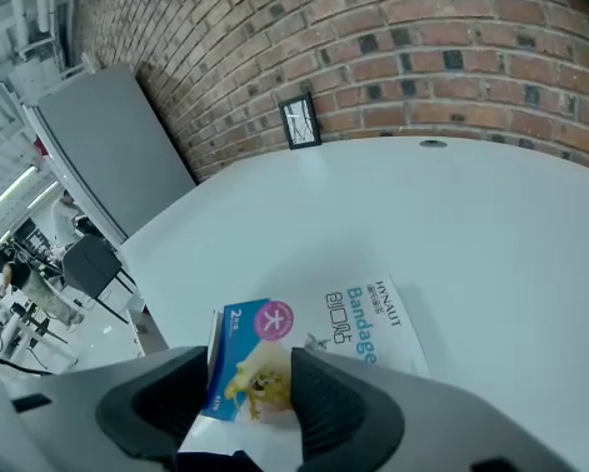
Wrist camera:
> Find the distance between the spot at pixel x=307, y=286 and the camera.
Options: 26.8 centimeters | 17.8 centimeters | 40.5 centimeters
17.8 centimeters
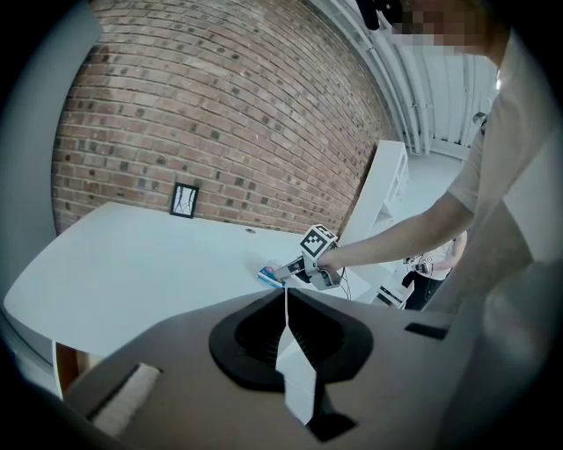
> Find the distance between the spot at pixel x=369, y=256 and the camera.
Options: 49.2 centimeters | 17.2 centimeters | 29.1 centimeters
29.1 centimeters
